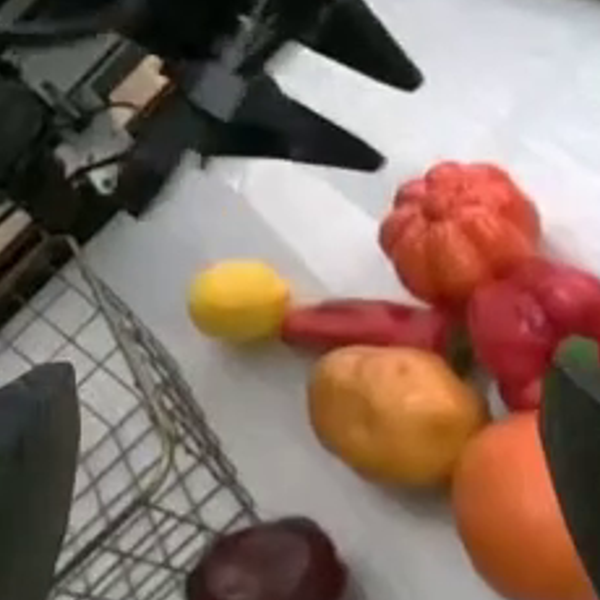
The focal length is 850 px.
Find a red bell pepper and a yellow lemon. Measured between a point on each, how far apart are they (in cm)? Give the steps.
Red bell pepper: at (549, 303), depth: about 36.6 cm
Yellow lemon: at (236, 293), depth: about 52.6 cm
Offset in the image plane: about 13.5 cm
Depth offset = 52.6 - 36.6 = 16.0 cm
Straight-line distance = sqrt(offset in the image plane^2 + depth offset^2) = sqrt(13.5^2 + 16.0^2) = 20.9 cm
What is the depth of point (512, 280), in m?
0.390
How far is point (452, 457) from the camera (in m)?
0.384
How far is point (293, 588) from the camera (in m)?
0.372
